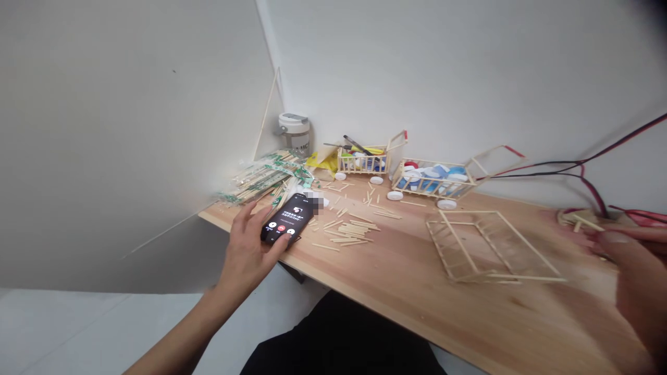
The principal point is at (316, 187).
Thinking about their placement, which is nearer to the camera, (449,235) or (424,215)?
(449,235)

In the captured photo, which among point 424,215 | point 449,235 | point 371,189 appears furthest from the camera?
point 371,189

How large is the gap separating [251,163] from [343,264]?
14.47 inches

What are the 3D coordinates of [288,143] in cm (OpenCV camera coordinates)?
(-8.9, -18.9, 53.1)

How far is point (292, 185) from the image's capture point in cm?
42.9

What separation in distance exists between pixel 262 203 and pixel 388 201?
0.303 metres

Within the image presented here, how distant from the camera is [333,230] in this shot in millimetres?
332

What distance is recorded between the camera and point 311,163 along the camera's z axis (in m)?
0.457

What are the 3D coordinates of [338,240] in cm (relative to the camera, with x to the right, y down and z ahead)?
(4.1, 13.2, 31.2)

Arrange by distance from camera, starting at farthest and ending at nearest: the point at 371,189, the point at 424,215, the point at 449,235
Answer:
the point at 371,189 → the point at 424,215 → the point at 449,235

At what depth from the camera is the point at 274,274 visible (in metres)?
0.707

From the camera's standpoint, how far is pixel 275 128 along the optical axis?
0.456 metres

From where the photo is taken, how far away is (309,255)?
0.294m

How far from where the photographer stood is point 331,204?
1.275 ft

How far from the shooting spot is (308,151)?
0.526 meters

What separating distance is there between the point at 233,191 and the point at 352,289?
0.341m

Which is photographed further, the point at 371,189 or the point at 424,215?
the point at 371,189

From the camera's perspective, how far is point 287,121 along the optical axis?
16.37 inches

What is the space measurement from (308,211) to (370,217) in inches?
5.26

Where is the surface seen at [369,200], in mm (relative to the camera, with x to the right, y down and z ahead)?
(125, 42, 393)

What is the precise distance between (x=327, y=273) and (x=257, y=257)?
121 millimetres

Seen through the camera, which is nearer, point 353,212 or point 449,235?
point 449,235

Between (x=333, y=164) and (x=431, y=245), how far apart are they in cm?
33.2
